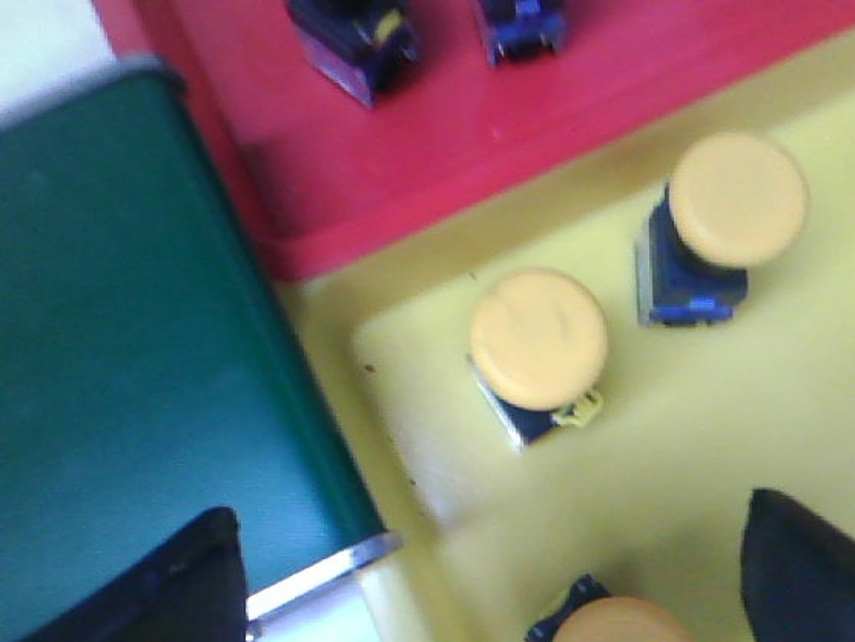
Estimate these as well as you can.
To get my fingers lined up with the red tray near (x=332, y=177), which way and how far do I move sideways?
A. left by 6 cm
B. right by 6 cm
Answer:
A
For the fingertips, which is closer: the yellow tray near (x=837, y=395) or the yellow button near (x=538, y=326)?
A. the yellow tray
B. the yellow button
Answer:
B
If the gripper moves 40 cm in the direction it points, is it still short of the red tray near (x=332, y=177), or not?
A. No
B. Yes
Answer:
A
In the wrist-mounted camera's picture, how far above or below the tool's aim does the red tray near (x=332, y=177) appear?
A. up by 3 cm
B. down by 3 cm
Answer:
A
